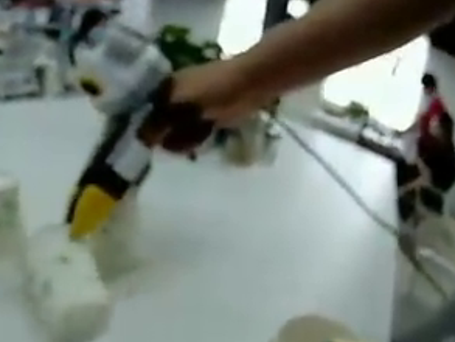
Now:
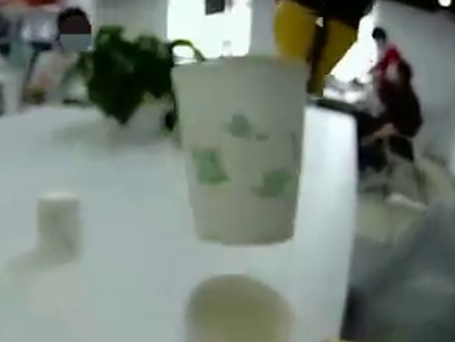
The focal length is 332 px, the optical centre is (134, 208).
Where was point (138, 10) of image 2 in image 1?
[193, 19]
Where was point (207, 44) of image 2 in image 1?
hidden
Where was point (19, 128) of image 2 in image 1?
[63, 113]
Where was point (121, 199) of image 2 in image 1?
[168, 206]
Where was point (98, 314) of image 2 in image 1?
[139, 327]
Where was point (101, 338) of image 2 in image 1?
out of view
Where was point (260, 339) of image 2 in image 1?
out of view
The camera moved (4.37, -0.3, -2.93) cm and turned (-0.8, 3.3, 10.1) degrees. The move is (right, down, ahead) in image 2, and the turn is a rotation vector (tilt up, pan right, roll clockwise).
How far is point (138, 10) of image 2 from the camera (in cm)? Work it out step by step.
In image 1: (193, 19)
Lens distortion: too large to triangulate
Depth ≈ 544.8 cm
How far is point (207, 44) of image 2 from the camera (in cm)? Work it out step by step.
In image 1: hidden, so can't triangulate
Depth ≈ 500.0 cm
